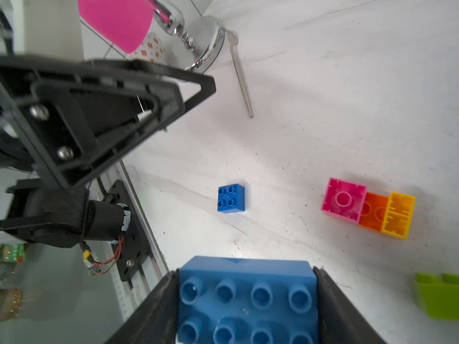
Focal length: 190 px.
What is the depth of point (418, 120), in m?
0.191
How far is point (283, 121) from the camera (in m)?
0.268
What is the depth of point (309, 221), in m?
0.212
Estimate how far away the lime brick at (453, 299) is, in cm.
12.4
